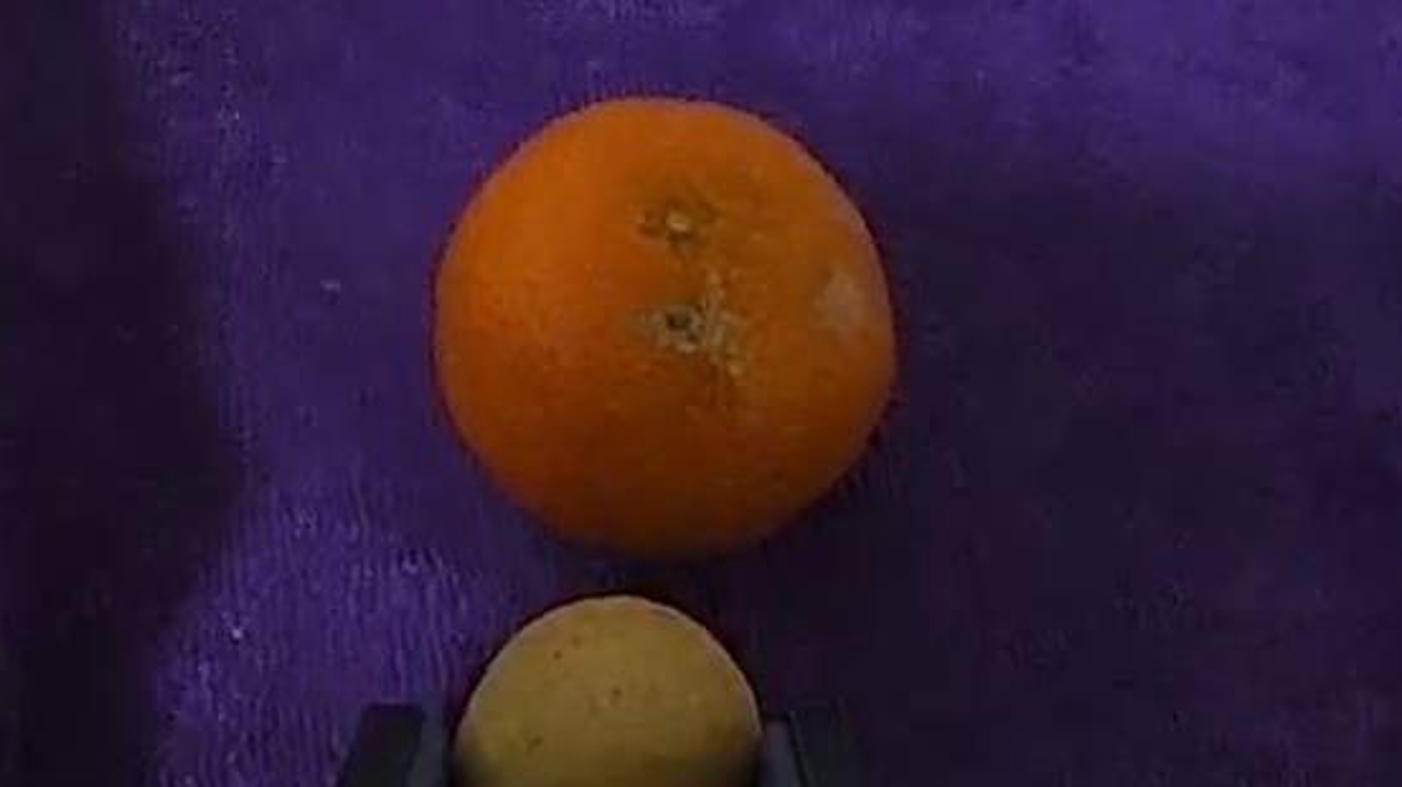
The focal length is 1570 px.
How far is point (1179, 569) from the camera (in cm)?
15.7
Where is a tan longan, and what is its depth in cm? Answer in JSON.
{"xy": [608, 745], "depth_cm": 11.8}
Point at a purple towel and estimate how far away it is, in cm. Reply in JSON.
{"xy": [1136, 21], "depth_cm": 20.2}
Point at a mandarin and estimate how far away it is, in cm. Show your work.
Position in the image: (666, 321)
Opposite edges: (530, 138), (793, 518)
Apparent span = √((793 − 530)² + (518 − 138)²) = 462 px
Physical span ≈ 4.0 cm
Depth = focal length × physical span / apparent span = 1570 × 4.0 / 462 = 13.6 cm
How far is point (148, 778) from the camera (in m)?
0.128
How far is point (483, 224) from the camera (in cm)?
13.4
